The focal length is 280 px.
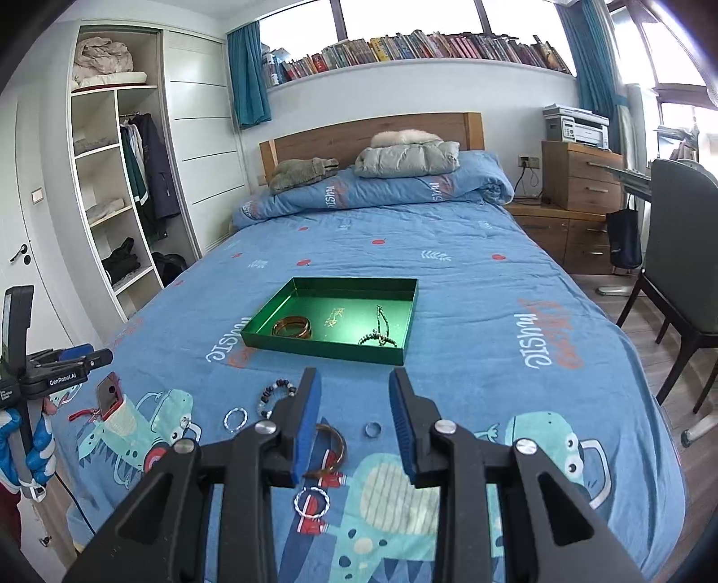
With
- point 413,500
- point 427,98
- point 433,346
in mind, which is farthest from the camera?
point 427,98

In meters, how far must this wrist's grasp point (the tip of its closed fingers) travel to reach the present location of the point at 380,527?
0.21

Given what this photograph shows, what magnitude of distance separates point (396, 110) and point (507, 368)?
176.9cm

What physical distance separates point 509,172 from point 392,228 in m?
1.21

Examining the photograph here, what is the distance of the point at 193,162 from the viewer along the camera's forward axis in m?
1.38

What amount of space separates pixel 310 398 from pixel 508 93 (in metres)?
2.08

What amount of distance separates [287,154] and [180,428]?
190.7 cm

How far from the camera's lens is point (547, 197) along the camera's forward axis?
1.41 metres

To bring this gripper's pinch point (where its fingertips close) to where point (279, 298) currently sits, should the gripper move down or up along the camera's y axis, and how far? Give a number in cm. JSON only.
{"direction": "up", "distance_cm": 4.3}

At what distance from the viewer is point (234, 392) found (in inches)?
15.62

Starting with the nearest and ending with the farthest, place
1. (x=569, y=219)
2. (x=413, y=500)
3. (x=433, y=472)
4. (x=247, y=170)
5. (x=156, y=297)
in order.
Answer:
1. (x=433, y=472)
2. (x=413, y=500)
3. (x=156, y=297)
4. (x=569, y=219)
5. (x=247, y=170)

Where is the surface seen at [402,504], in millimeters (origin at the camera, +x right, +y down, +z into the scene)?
(50, 212, 228)

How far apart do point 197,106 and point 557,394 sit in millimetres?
2207

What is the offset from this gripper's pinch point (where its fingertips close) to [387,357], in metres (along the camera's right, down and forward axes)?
(0.046, 0.045, 0.271)

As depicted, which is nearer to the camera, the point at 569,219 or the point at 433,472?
the point at 433,472

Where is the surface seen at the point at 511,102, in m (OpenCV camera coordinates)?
(1.040, -1.334, 1.248)

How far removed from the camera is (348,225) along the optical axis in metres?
1.11

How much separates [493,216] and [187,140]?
1.80 m

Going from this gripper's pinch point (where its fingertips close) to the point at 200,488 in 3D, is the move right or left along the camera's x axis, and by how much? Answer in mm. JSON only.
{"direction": "left", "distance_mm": 46}

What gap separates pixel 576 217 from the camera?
120.6 cm

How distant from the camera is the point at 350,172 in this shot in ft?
4.62

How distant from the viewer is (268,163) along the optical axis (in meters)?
1.79

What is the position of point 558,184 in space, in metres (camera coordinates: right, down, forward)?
(1.270, -0.736, 1.253)

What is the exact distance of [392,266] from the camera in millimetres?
714

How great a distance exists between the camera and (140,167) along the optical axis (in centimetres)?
108.6

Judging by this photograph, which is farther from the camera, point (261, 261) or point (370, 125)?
point (370, 125)

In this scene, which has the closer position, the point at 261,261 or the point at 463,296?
the point at 463,296
